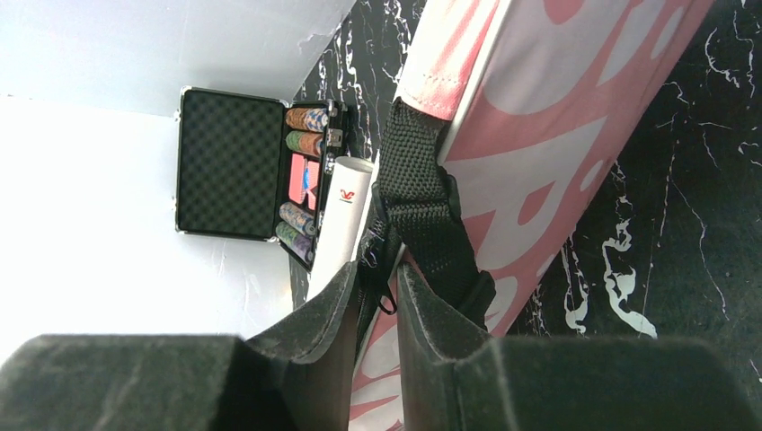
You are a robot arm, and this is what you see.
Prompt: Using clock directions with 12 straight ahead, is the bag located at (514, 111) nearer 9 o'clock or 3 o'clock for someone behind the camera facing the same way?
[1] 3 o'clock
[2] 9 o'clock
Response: 1

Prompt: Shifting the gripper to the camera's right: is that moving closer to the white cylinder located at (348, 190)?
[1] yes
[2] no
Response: 2

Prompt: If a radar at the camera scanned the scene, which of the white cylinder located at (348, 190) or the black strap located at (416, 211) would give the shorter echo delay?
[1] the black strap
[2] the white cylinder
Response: 1

